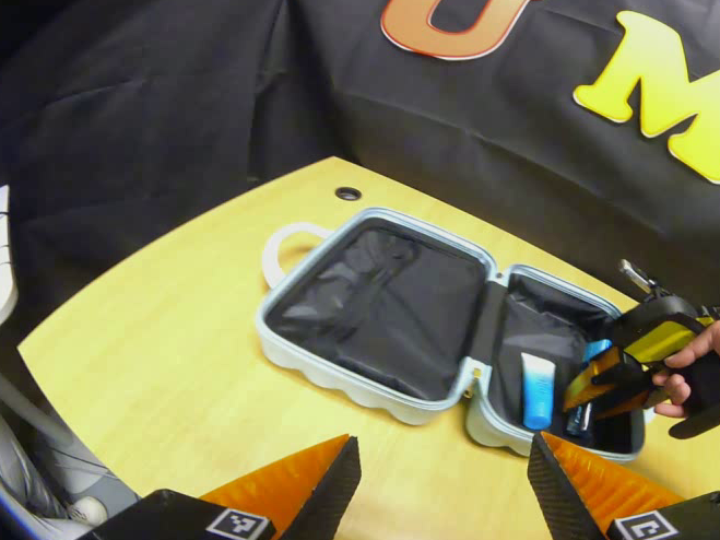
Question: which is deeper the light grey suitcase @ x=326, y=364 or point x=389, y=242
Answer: point x=389, y=242

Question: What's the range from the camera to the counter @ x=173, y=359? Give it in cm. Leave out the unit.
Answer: 32.1

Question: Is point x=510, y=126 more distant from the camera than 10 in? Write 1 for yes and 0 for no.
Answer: 1

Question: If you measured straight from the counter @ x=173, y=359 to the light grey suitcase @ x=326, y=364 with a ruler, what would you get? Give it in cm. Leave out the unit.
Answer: 17.3

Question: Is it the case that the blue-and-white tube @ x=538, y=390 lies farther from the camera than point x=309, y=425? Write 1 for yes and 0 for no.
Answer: 1

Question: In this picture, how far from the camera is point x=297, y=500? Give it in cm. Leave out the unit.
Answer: 8.5

